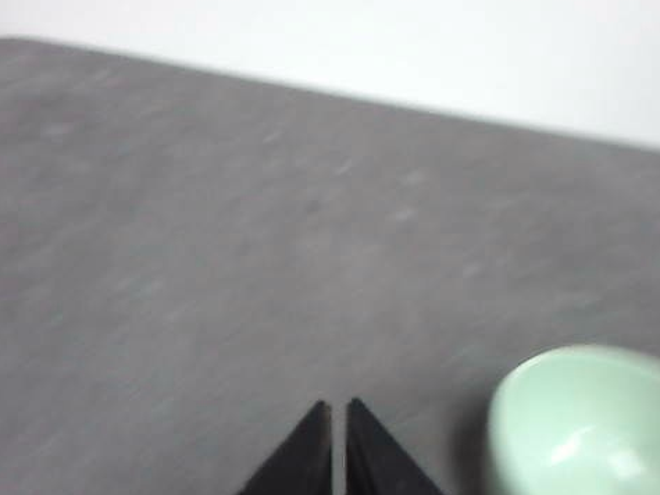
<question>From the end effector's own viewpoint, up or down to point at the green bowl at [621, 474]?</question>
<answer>down</answer>
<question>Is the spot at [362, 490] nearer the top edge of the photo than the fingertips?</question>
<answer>no</answer>
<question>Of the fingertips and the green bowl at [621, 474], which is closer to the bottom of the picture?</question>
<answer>the green bowl at [621, 474]</answer>
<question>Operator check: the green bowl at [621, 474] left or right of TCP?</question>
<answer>right</answer>
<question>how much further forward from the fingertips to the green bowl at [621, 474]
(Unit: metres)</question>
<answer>0.150 metres</answer>
